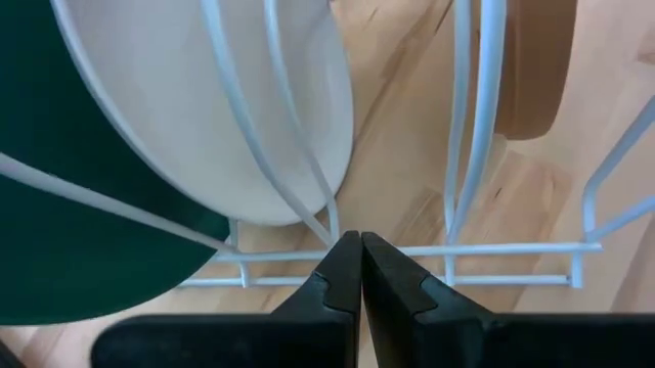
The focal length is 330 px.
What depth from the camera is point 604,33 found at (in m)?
0.23

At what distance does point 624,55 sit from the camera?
8.83 inches

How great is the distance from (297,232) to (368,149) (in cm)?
8.2

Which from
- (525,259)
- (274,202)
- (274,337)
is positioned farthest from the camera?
(525,259)

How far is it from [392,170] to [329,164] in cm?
4.7

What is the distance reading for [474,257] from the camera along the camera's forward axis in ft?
0.71

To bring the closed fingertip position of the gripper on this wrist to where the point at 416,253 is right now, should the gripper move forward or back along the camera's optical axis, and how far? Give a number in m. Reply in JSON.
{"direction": "forward", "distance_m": 0.115}

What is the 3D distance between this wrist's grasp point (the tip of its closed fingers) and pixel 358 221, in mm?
129

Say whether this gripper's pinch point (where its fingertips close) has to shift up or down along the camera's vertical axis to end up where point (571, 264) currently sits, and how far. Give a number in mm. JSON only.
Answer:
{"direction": "down", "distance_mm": 28}

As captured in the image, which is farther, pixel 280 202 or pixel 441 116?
pixel 441 116

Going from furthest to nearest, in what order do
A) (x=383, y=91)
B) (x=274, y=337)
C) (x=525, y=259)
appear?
(x=383, y=91)
(x=525, y=259)
(x=274, y=337)

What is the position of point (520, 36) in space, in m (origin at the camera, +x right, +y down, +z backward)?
(0.066, -0.052, -0.113)

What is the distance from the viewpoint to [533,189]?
217 millimetres

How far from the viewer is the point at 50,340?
269mm

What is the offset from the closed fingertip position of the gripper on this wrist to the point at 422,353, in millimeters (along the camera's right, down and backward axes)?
(5, 9, 54)

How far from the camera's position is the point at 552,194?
213 mm

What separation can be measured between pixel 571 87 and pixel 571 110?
1.8 cm

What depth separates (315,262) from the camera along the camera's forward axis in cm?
23.8

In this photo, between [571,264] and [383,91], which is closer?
[571,264]

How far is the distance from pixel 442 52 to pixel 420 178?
0.340 ft

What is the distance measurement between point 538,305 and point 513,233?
45 millimetres

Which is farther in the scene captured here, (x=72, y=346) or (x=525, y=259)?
(x=72, y=346)

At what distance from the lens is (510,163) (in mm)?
224

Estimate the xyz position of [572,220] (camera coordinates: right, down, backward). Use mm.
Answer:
(153, 21, -207)

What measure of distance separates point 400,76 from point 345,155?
0.261 feet

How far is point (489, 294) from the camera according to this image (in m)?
0.21

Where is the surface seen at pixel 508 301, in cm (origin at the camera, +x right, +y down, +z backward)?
(11.1, 7.1, -20.5)
